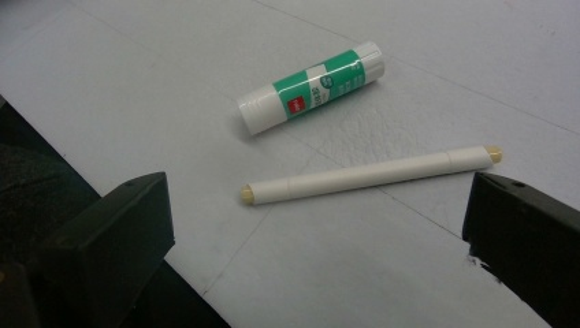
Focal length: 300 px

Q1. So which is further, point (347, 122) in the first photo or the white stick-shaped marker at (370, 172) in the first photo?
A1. point (347, 122) in the first photo

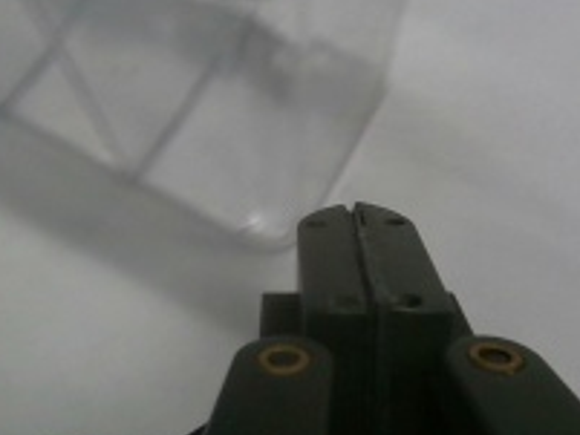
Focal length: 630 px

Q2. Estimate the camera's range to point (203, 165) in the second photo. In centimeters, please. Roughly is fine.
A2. 16

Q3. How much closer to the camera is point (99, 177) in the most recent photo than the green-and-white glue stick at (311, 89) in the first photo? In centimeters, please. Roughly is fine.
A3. 3

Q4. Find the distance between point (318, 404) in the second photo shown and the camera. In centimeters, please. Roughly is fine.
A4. 6

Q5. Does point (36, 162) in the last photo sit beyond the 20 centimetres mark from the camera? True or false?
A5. false

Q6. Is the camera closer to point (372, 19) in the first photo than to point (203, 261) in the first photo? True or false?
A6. false

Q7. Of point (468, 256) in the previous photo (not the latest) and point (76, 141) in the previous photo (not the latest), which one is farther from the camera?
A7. point (76, 141) in the previous photo (not the latest)

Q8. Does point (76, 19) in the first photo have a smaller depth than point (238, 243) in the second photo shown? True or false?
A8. false

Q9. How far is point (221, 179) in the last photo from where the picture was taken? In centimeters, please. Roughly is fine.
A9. 16

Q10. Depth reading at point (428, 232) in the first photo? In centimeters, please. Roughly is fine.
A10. 16

